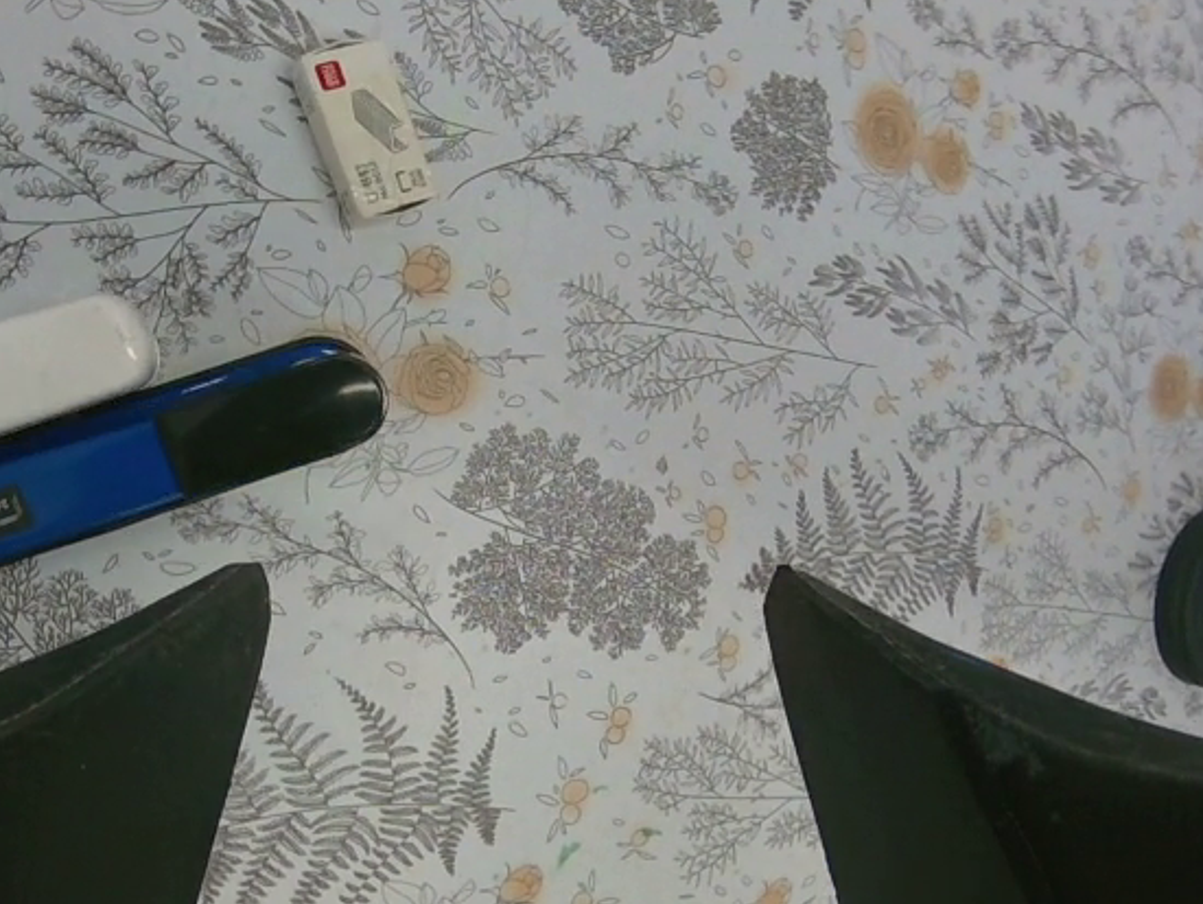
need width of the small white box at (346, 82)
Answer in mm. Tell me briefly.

For the small white box at (346, 82), the width is 32 mm.

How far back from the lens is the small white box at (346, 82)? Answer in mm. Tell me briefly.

In camera coordinates, the small white box at (346, 82) has a depth of 281 mm.

